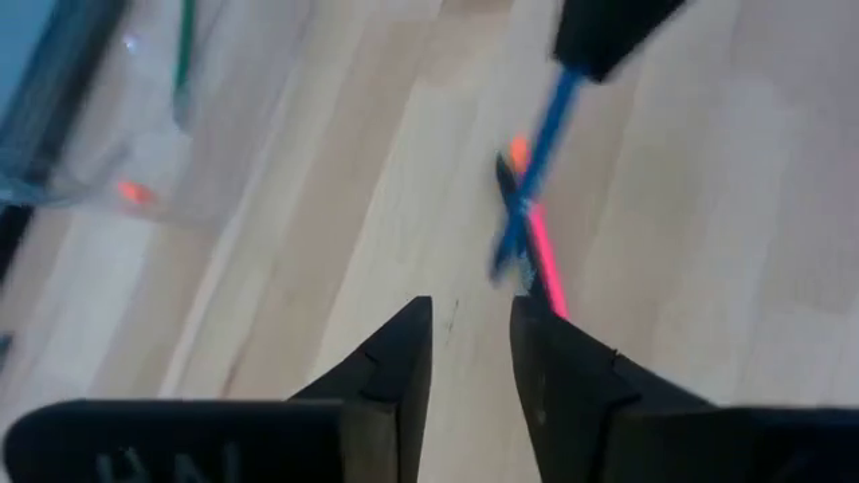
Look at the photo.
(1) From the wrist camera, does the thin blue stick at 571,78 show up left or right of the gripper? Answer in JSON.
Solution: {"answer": "right"}
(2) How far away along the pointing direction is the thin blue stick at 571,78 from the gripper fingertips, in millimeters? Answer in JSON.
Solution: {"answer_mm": 50}
